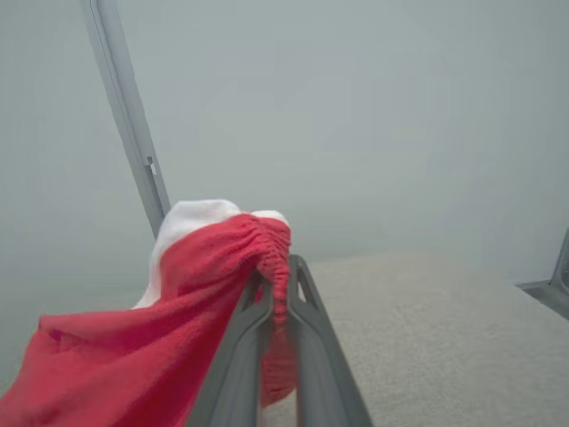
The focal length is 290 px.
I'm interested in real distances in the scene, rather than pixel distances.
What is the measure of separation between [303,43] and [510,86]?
0.418 metres

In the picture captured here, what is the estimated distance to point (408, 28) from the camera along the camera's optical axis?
0.556m

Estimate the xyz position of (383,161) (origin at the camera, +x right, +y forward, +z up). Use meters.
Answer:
(0.210, 0.637, 0.109)

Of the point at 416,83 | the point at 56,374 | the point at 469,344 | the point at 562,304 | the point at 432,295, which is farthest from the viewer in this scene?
the point at 562,304

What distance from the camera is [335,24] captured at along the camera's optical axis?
0.547 meters

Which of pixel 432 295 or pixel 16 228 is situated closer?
pixel 432 295

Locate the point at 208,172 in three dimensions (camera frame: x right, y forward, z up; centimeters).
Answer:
(-15.9, 62.0, 8.5)

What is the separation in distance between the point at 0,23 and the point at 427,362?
2.679 ft

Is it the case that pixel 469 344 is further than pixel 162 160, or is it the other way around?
pixel 162 160

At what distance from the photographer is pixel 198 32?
1.756 ft

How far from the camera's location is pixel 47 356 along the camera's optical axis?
125 millimetres

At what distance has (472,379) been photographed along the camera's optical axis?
0.215 meters

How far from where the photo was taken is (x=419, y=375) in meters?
0.223

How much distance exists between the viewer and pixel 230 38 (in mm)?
542

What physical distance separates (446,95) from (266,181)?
1.294ft

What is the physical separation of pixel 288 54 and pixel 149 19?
0.819 ft

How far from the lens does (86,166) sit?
0.600 meters

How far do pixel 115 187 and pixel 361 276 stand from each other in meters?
0.545

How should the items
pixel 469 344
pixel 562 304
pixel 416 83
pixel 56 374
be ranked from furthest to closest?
1. pixel 562 304
2. pixel 416 83
3. pixel 469 344
4. pixel 56 374

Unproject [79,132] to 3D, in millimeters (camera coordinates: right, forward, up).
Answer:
(-410, 578, 162)

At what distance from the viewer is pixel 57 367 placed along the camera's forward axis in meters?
0.117

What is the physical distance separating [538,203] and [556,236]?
0.402 ft

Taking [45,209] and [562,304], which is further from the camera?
[562,304]
